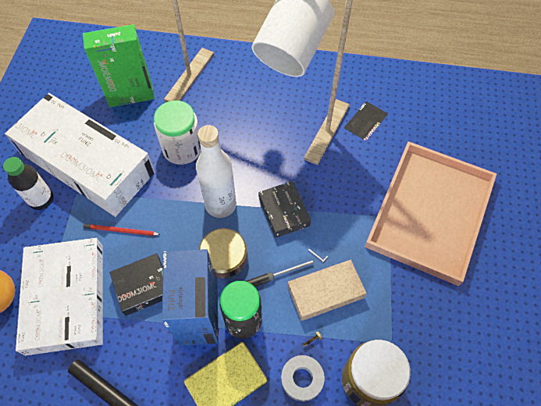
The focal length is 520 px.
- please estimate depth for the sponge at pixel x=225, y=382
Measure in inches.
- 32.4 inches
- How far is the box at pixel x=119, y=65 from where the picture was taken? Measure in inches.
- 39.4 inches
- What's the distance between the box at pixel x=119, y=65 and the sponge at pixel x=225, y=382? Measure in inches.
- 24.2 inches
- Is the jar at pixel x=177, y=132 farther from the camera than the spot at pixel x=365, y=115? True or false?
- false
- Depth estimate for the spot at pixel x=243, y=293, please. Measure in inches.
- 31.0 inches
